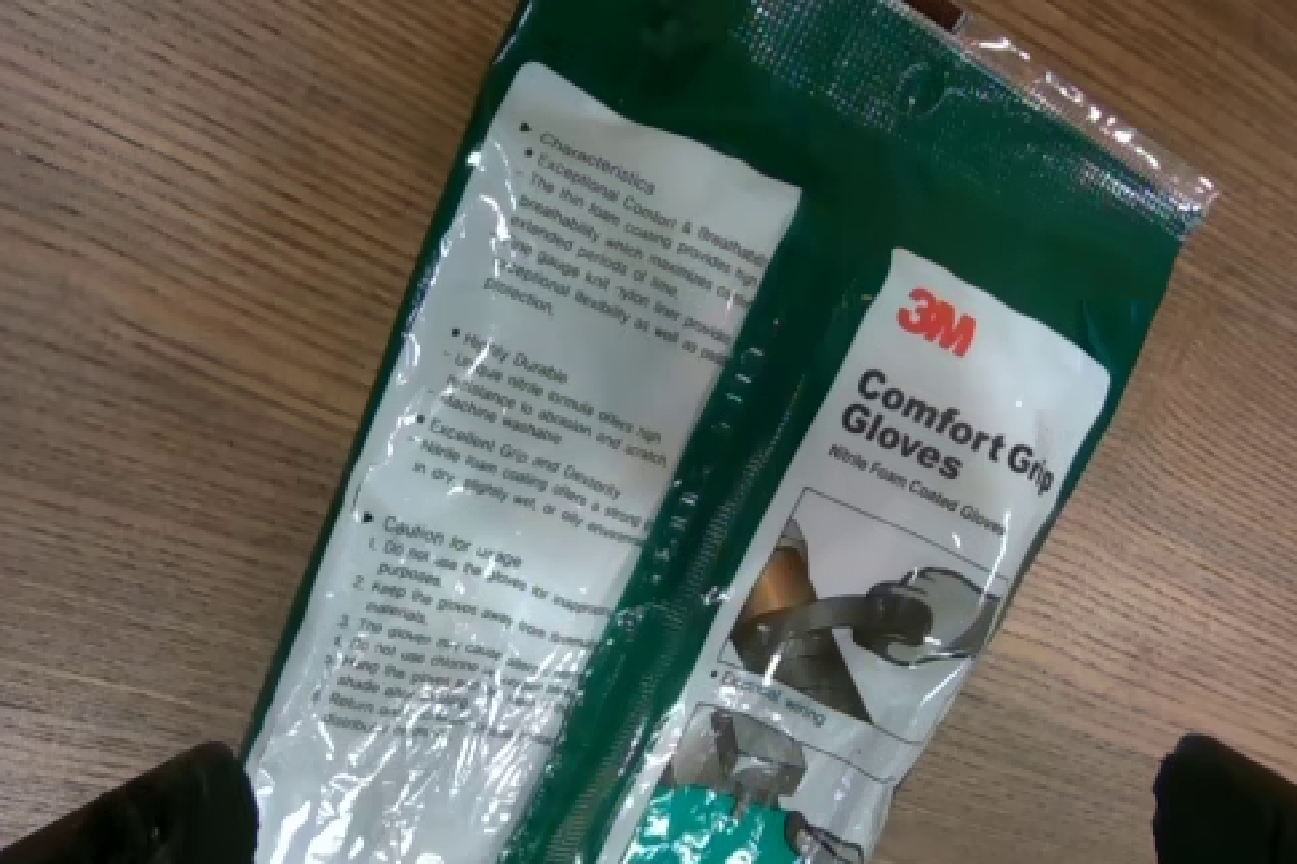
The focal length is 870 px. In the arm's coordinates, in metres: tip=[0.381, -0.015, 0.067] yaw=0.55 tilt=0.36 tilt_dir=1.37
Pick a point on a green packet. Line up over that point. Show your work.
Green packet: pixel (806, 231)
Going straight down, the gripper lands at: (608, 600)
Offset right in the image ≈ 0.034 m
Offset up in the image ≈ 0.066 m
Image right, in the arm's axes = (cos(yaw), sin(yaw)) = (cos(0.55), sin(0.55)) = (0.853, 0.523)
Image up, in the arm's axes = (-sin(yaw), cos(yaw)) = (-0.523, 0.853)
Move = offset right × image right + offset up × image up = 0.034 × (0.853, 0.523) + 0.066 × (-0.523, 0.853) = (-0.006, 0.074) m
Target = tip + move = (0.381, -0.015) + (-0.006, 0.074) = (0.375, 0.059) m
Distance to move = √((-0.006)² + 0.074²) = 0.074 m
Already lined up (within 0.02 m)? 0.074 ≥ 0.02, so no
